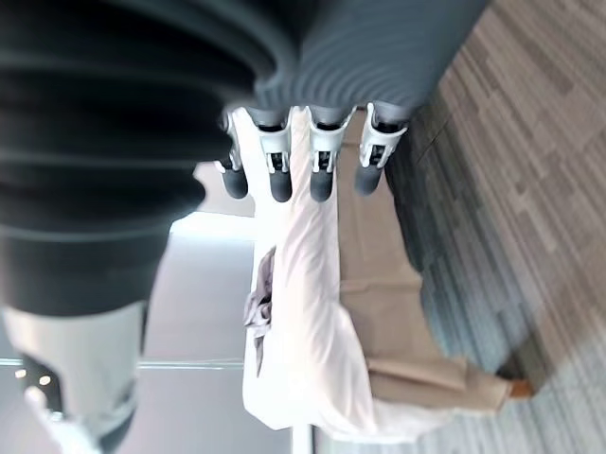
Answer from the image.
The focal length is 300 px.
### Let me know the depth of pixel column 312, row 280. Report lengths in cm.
About 61.3cm.

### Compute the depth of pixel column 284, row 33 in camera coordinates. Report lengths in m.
About 0.061m.

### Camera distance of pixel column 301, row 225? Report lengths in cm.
About 69.8cm.

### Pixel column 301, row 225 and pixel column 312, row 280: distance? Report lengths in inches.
About 5.8in.

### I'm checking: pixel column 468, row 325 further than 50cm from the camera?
Yes.

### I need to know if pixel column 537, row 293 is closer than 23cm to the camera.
No.

